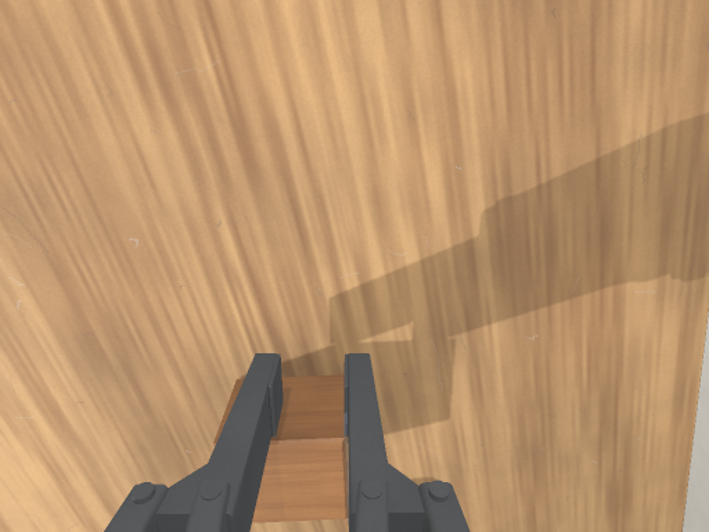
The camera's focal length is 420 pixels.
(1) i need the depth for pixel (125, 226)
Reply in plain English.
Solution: Depth: 153 millimetres.
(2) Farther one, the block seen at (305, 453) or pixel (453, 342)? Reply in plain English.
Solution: Pixel (453, 342) is further away.
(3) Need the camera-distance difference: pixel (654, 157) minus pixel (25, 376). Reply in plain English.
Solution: Around -25 millimetres, I think.
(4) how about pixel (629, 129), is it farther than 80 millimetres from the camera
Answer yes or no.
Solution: yes
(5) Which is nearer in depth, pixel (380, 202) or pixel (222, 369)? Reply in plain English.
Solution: That's pixel (380, 202).
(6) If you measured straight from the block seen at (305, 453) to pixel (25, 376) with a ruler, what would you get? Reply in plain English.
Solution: Approximately 125 millimetres.
